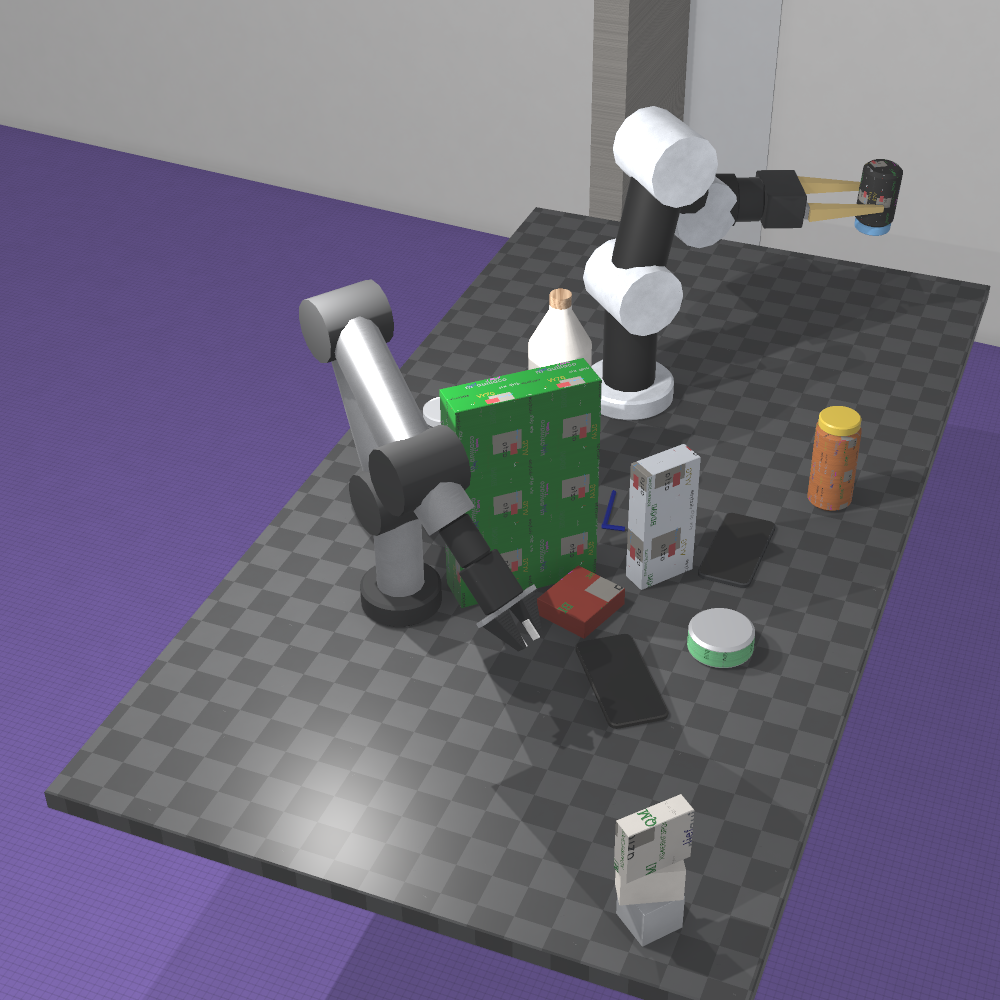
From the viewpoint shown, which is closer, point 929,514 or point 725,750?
point 725,750

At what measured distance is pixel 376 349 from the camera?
1.991 metres

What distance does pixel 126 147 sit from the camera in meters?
5.368

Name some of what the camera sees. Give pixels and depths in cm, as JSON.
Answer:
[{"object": "box", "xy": [530, 469], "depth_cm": 211.7}]

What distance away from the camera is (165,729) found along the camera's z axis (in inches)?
79.97

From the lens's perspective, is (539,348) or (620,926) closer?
(620,926)

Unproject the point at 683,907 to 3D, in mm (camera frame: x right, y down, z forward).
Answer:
(195, 433, 1761)

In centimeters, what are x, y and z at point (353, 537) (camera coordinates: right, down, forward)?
(-20.6, 5.3, 233.4)

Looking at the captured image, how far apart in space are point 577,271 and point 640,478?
89.1 centimetres

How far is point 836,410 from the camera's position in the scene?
231.7cm

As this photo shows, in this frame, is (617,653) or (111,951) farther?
(111,951)

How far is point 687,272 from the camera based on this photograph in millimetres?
2937

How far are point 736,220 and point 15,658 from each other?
1.781 meters

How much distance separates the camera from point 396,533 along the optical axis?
211.1cm

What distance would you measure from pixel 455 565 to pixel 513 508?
0.115 metres

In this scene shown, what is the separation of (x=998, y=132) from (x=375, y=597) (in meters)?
2.545

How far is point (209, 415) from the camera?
4141 mm

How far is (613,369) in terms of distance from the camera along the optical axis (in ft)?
8.364
